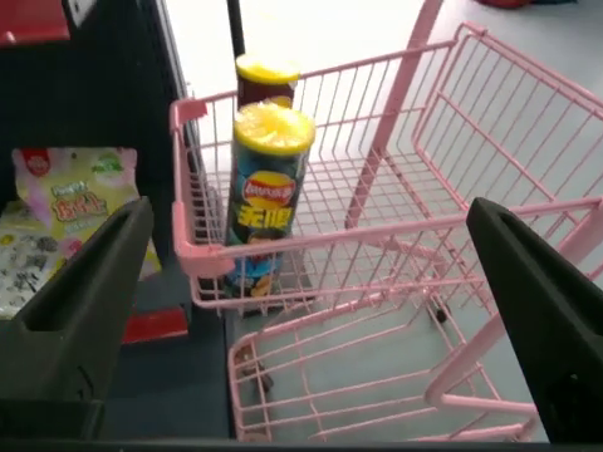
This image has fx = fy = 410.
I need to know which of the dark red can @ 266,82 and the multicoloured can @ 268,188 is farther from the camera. dark red can
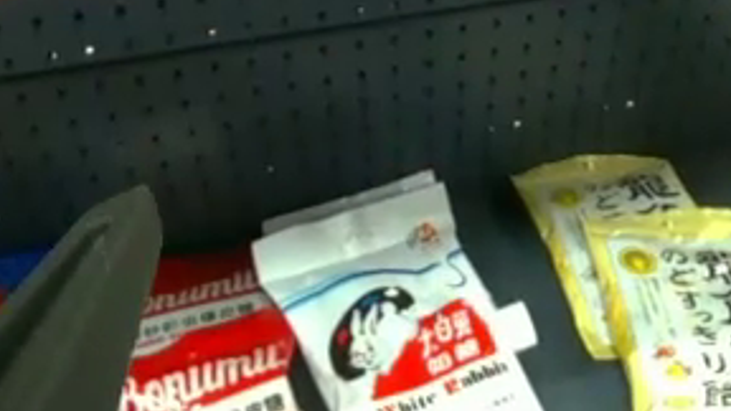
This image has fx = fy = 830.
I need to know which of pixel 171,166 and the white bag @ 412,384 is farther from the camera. pixel 171,166
